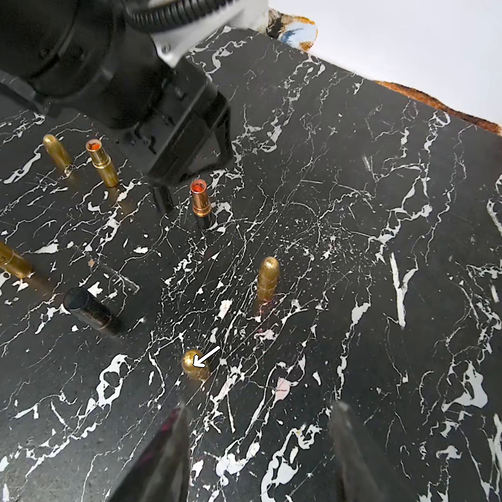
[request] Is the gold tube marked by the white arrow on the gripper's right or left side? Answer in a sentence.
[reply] Aligning the TCP with the gold tube marked by the white arrow requires a shift to the left.
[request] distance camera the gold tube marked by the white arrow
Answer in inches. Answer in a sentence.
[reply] The estimated depth of the gold tube marked by the white arrow from the camera is 9.6 in.
